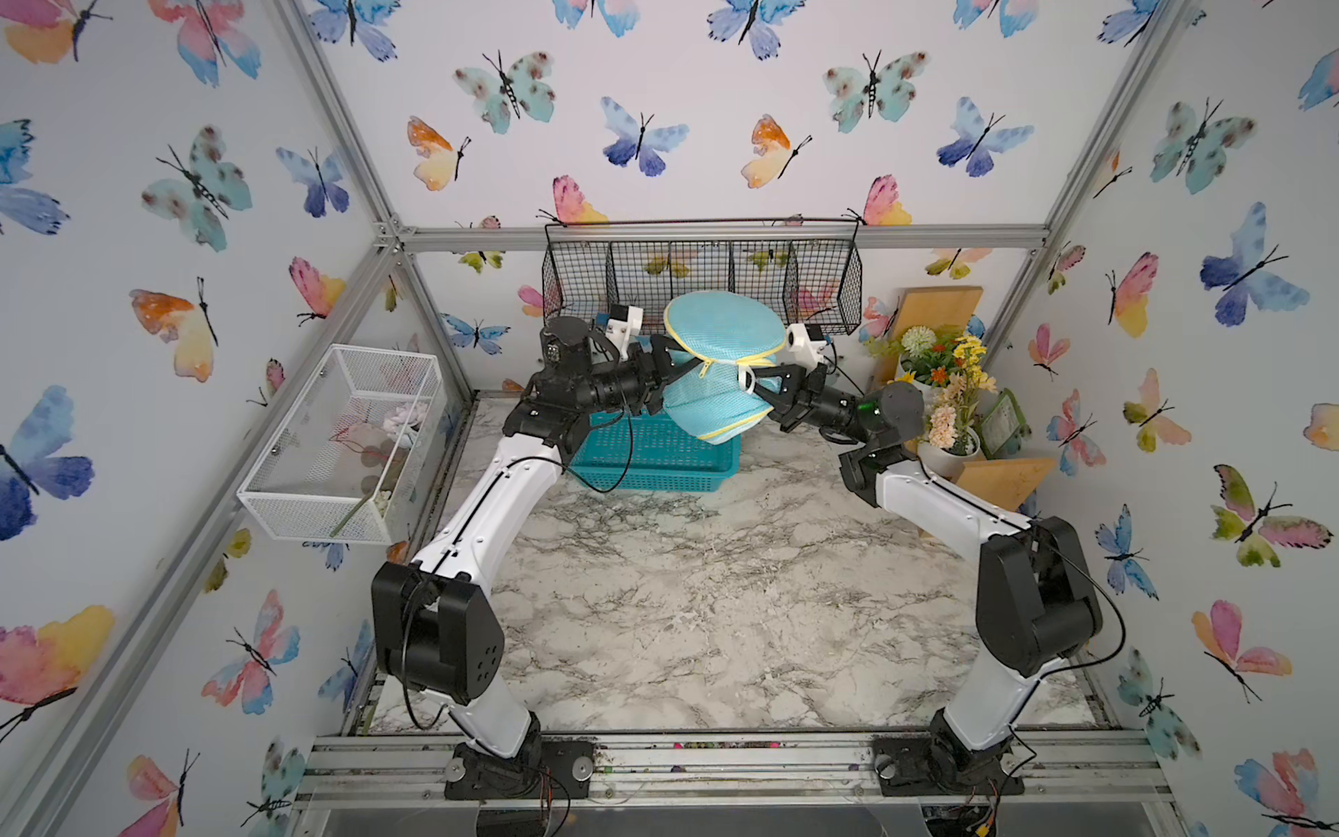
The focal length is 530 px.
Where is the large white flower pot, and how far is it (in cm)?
(934, 349), 99.4 cm
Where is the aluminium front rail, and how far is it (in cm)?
(1089, 767), 76.3 cm
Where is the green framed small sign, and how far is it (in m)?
(1005, 420), 1.126 m
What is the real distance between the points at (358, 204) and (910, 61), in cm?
90.2
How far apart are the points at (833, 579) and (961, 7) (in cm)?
88.0
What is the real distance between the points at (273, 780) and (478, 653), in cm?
51.3
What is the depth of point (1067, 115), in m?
0.83
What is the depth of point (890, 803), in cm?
72.8
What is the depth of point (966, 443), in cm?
97.1
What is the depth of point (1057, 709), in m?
0.81
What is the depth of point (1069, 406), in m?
0.93
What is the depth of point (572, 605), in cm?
91.2
